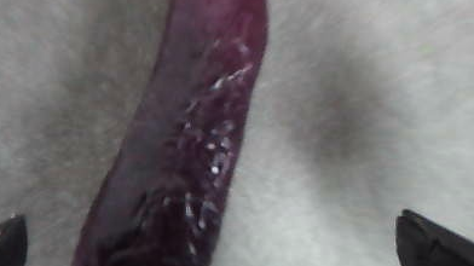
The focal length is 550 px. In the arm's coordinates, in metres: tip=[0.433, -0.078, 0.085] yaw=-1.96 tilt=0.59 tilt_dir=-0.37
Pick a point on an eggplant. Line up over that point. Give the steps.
Eggplant: pixel (181, 144)
Going straight down, the gripper lands at: (215, 236)
Gap right in the image ≈ -0.010 m
Gap up in the image ≈ 0.027 m
Image right, in the arm's axes = (cos(yaw), sin(yaw)) = (cos(-1.96), sin(-1.96)) = (-0.379, -0.925)
Image up, in the arm's axes = (-sin(yaw), cos(yaw)) = (0.925, -0.379)
Move = gap right × image right + gap up × image up = -0.010 × (-0.379, -0.925) + 0.027 × (0.925, -0.379) = (0.029, -0.001) m
Target = tip + move = (0.433, -0.078) + (0.029, -0.001) = (0.462, -0.079) m
Length of the move = √(0.029² + (-0.001)²) = 0.029 m
Lined up before the move (within 0.02 m)? 0.029 ≥ 0.02, so no
